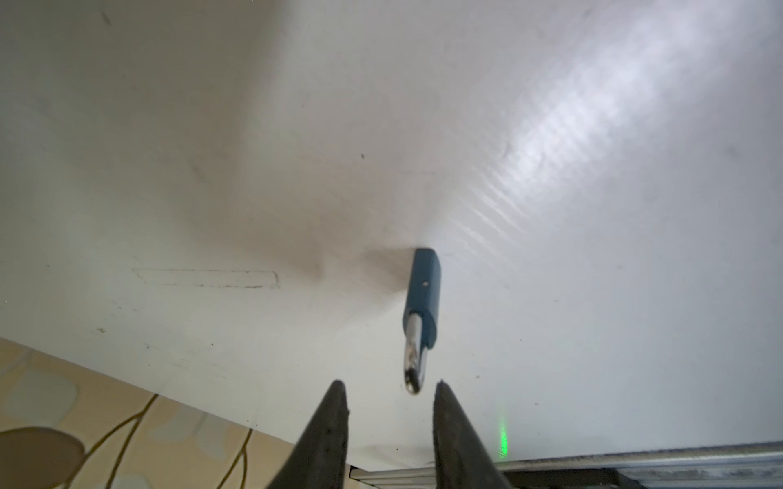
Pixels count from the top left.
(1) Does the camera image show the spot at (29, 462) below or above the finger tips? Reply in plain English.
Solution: In the camera image, the spot at (29, 462) is below the finger tips.
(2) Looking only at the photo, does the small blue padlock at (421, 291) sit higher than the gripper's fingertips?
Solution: Yes.
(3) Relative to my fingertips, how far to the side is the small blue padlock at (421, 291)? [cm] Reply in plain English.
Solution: The lateral move that lines the hand up with the small blue padlock at (421, 291) is 1.1 centimetres to the right.
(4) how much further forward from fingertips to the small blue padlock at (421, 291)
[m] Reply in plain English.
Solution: The remaining forward travel before the fingers are even with the small blue padlock at (421, 291) is 0.010 metres.
